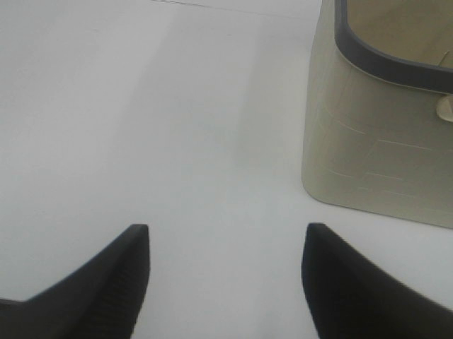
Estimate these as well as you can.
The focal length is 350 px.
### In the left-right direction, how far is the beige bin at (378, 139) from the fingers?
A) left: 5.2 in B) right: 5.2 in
B

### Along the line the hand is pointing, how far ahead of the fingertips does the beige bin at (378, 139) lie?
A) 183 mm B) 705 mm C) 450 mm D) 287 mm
A

